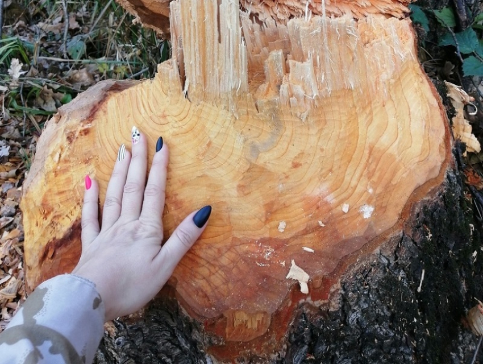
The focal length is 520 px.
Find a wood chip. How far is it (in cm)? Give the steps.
Location: (299, 277)
Endpoints: (292, 259), (308, 293)
Size in pixels = sqrt((308 - 292)^2 + (293 - 259)^2) = 38 px
Physical size: about 3.6 cm
Depth = focal length * physical size / size in pixels = 520 * 3.6 / 38 = 49.3 cm
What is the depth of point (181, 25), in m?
0.548
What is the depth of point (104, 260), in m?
0.501
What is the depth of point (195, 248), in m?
0.531
